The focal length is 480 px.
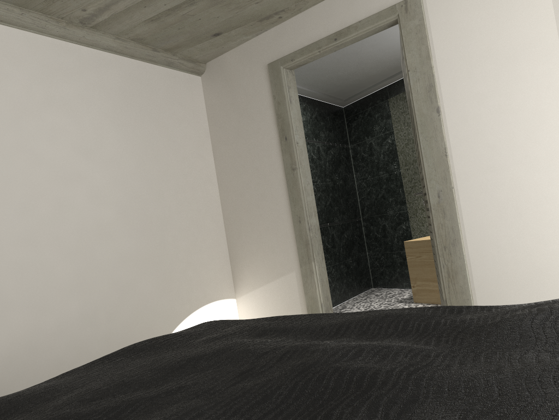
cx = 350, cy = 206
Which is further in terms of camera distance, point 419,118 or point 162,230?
point 162,230

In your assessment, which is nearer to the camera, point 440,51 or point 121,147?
point 440,51

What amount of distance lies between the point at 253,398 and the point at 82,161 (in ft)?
10.1

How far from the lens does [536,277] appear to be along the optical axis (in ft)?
9.69

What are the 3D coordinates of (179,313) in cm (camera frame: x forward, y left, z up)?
(397, 142, -89)

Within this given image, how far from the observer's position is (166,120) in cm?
416

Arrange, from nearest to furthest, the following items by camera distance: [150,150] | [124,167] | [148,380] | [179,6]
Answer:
[148,380] < [179,6] < [124,167] < [150,150]

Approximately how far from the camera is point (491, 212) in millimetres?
3057

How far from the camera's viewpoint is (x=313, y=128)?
21.0 feet

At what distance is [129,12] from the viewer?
3.37m

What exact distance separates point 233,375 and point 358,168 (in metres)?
6.19

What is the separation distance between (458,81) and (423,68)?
264 millimetres

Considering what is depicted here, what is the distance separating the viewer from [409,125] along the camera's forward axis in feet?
20.5

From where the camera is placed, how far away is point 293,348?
1.24m

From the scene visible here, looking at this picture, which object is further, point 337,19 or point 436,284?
point 436,284

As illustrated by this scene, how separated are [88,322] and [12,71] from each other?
1718 millimetres

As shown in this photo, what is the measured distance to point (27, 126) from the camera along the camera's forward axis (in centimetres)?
310

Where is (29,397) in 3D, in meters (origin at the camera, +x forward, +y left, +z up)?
(1.20, 0.81, -0.48)

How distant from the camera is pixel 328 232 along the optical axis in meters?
6.34

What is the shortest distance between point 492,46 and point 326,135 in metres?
3.91

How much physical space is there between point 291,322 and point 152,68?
330 centimetres

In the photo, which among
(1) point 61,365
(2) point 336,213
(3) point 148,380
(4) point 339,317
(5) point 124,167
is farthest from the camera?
(2) point 336,213

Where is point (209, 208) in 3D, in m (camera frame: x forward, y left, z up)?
(4.46, 1.32, -0.02)
